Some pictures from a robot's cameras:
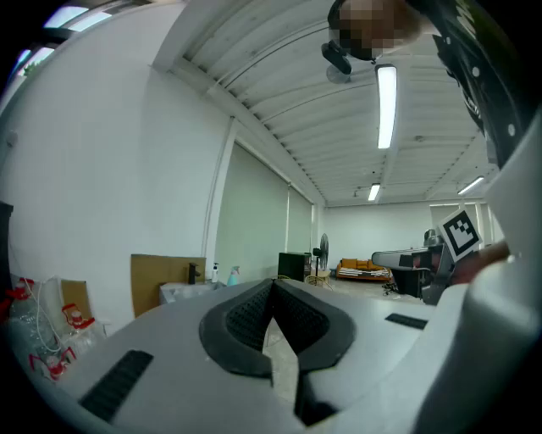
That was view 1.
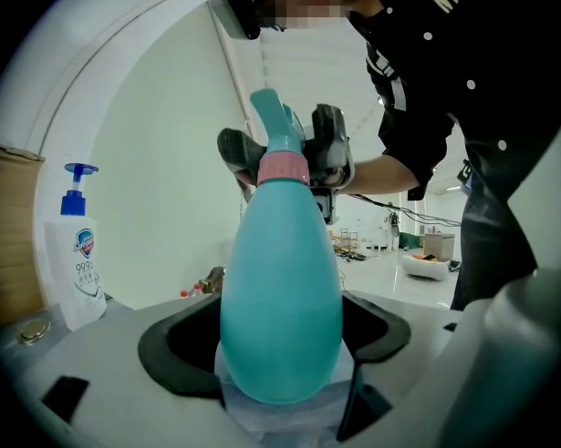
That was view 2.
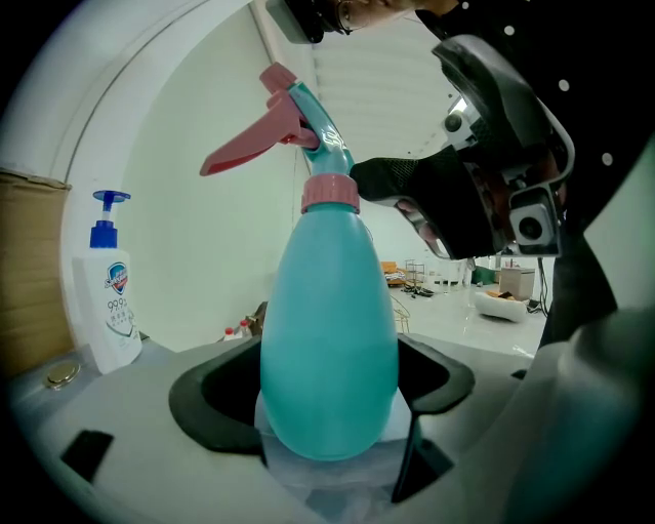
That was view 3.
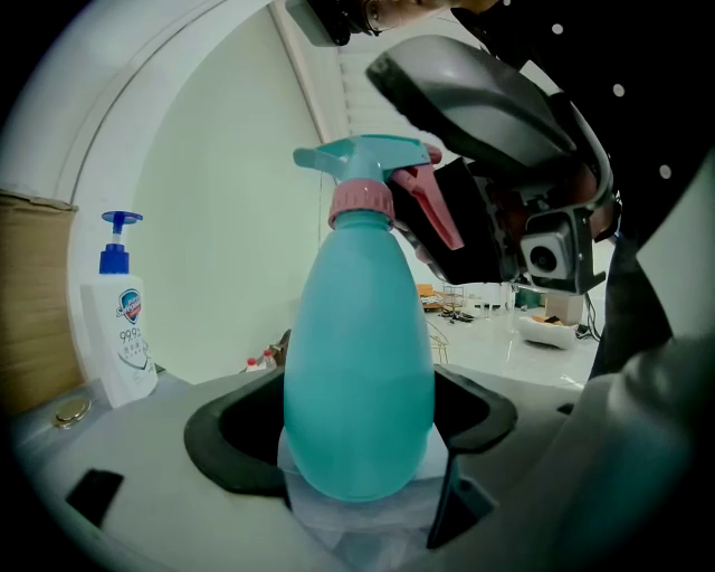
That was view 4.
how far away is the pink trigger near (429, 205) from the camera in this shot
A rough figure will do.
Approx. 0.1 meters.
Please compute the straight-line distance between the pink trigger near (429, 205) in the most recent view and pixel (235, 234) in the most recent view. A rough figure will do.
Approx. 0.8 meters.
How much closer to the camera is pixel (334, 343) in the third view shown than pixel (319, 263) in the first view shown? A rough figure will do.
2.3 meters.
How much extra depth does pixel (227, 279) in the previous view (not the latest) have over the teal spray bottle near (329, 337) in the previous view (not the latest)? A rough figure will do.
Approx. 0.6 meters.
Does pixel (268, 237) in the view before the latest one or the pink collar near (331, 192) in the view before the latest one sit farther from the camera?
Pixel (268, 237) in the view before the latest one.
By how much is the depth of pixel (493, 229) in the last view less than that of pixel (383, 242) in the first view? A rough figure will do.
3.3 meters.
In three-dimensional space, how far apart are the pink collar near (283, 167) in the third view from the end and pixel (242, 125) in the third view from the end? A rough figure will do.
Approx. 2.1 meters.
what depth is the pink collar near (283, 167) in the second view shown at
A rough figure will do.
Approx. 0.1 meters.
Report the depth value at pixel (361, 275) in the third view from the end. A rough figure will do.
Approx. 2.3 meters.
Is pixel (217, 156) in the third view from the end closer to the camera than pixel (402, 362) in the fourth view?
No.
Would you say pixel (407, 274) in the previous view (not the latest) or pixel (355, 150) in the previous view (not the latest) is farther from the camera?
Pixel (407, 274) in the previous view (not the latest).
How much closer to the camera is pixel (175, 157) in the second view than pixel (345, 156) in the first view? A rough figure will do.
1.6 meters.
